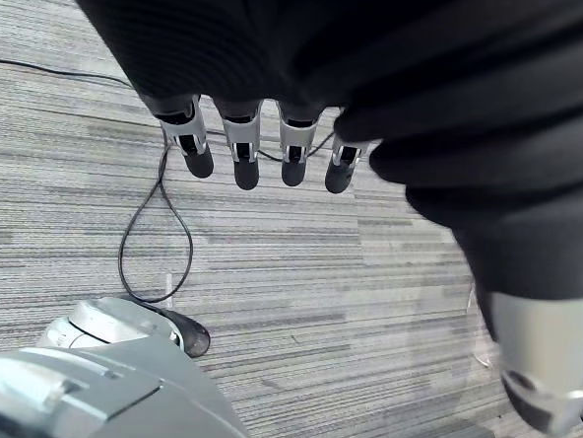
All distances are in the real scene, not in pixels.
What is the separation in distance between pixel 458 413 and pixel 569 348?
933 mm

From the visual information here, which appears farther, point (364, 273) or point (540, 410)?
point (364, 273)

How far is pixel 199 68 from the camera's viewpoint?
0.080m

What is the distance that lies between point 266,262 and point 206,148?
54.1 cm

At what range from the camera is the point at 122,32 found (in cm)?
6.9

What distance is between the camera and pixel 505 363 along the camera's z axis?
0.287ft

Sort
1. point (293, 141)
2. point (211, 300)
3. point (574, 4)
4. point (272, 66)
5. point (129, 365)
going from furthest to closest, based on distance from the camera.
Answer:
point (211, 300) → point (129, 365) → point (293, 141) → point (272, 66) → point (574, 4)

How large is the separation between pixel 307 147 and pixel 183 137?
2.29 inches

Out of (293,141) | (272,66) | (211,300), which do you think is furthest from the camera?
(211,300)

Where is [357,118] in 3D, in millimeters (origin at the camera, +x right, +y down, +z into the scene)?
(15, -22, 65)

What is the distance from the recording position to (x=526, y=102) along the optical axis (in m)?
0.042

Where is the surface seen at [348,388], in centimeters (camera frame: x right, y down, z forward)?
(13.0, 38.8, 67.5)

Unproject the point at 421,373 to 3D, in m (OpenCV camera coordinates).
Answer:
(0.341, 0.404, 0.763)

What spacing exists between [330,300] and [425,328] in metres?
0.308

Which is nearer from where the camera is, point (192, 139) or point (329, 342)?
point (192, 139)

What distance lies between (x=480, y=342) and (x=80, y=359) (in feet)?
3.347

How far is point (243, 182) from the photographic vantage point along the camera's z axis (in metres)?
0.190

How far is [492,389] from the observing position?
0.842 m

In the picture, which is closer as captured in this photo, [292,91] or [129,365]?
[292,91]

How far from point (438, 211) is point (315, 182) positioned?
73.3cm

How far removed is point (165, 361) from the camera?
0.216 m

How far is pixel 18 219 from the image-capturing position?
1.741 feet

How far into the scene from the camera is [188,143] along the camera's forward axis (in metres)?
0.143
